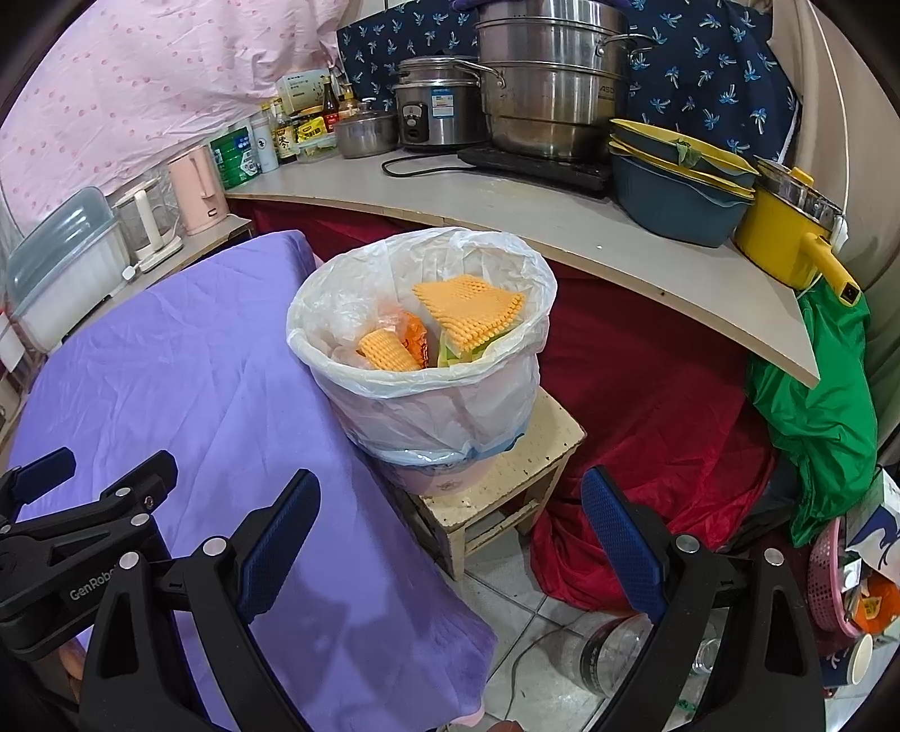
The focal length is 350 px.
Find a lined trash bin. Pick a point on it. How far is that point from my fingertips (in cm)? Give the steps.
Where the fingertips would meet: pixel (455, 475), depth: about 12.9 cm
Lined trash bin: pixel (427, 394), depth: about 26.2 cm
Forward = object depth - fingertip depth = 26.2 - 12.9 = 13.3 cm
Right of the fingertips: about -2.0 cm
Down from the fingertips: about -2.4 cm
Straight-line distance = sqrt(forward^2 + right^2 + down^2) = sqrt(13.3^2 + (-2.0)^2 + (-2.4)^2) = 13.7 cm
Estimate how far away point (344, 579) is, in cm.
18.2
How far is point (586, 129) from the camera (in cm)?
43.2
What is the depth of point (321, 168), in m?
0.739
